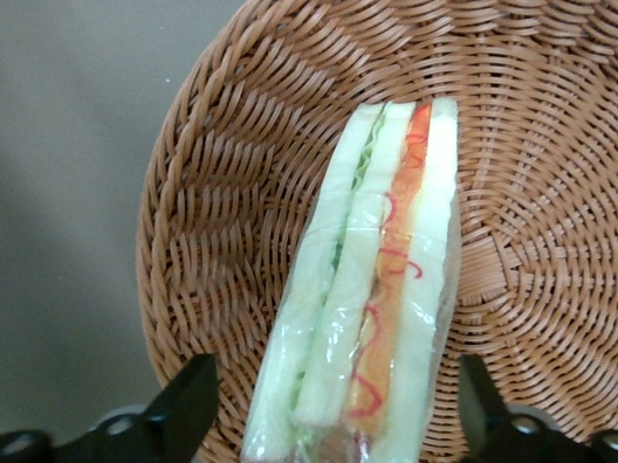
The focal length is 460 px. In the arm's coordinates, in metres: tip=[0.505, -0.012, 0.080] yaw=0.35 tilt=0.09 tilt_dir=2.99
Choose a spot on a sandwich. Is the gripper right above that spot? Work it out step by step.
Sandwich: pixel (362, 295)
Spot straight below the gripper: (341, 365)
Offset right in the picture ≈ 0.009 m
Offset up in the picture ≈ 0.032 m
Picture right, in the arm's axes = (cos(yaw), sin(yaw)) = (cos(0.35), sin(0.35)) = (0.939, 0.343)
Picture up, in the arm's axes = (-sin(yaw), cos(yaw)) = (-0.343, 0.939)
Move = offset right × picture right + offset up × picture up = 0.009 × (0.939, 0.343) + 0.032 × (-0.343, 0.939) = (-0.003, 0.033) m
Goal = tip + move = (0.505, -0.012) + (-0.003, 0.033) = (0.502, 0.021) m
Distance to move = √((-0.003)² + 0.033²) = 0.033 m
Lined up (within 0.02 m)? 0.033 ≥ 0.02, so no
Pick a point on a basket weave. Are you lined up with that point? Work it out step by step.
Basket weave: pixel (582, 227)
Spot straight below the gripper: (341, 365)
Offset right in the picture ≈ 0.107 m
Offset up in the picture ≈ 0.041 m
Picture right, in the arm's axes = (cos(yaw), sin(yaw)) = (cos(0.35), sin(0.35)) = (0.939, 0.343)
Picture up, in the arm's axes = (-sin(yaw), cos(yaw)) = (-0.343, 0.939)
Move = offset right × picture right + offset up × picture up = 0.107 × (0.939, 0.343) + 0.041 × (-0.343, 0.939) = (0.086, 0.075) m
Goal = tip + move = (0.505, -0.012) + (0.086, 0.075) = (0.591, 0.063) m
Distance to move = √(0.086² + 0.075²) = 0.114 m
Lined up (within 0.02 m)? 0.114 ≥ 0.02, so no
